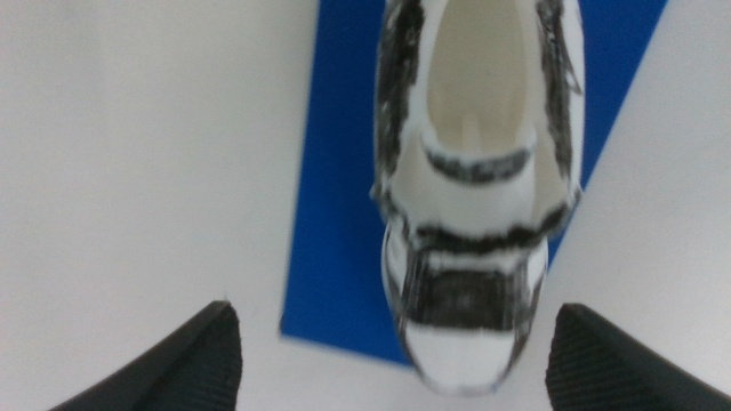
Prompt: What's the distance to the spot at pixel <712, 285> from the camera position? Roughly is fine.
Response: Approximately 21 cm

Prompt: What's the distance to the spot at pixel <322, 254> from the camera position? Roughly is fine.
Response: Approximately 23 cm

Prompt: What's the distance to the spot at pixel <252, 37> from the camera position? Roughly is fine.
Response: Approximately 19 cm

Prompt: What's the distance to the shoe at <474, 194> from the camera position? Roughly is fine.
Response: Approximately 15 cm

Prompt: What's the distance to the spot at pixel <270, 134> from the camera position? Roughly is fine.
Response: Approximately 20 cm

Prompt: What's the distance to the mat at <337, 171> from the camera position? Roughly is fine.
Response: Approximately 21 cm

